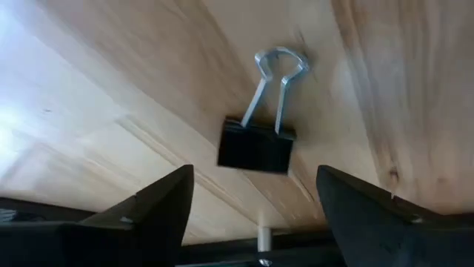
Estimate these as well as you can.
my fingertips and the small black binder clip at [255, 151]: how far apart? In inches, please. Answer in JSON.
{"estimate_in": 0.6}

